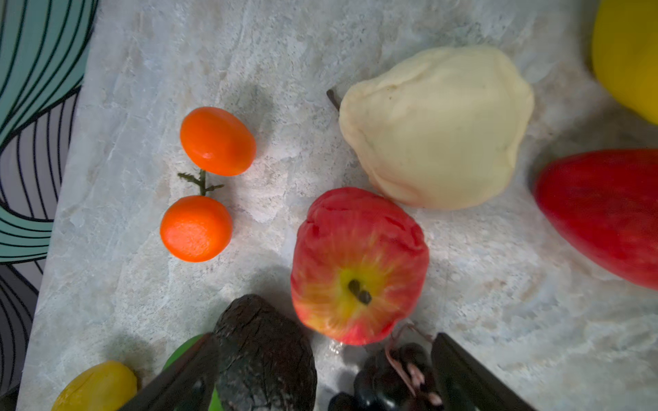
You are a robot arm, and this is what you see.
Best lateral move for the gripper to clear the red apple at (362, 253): left.
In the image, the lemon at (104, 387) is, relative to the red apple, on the left.
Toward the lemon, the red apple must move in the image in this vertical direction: down.
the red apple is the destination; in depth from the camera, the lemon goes closer
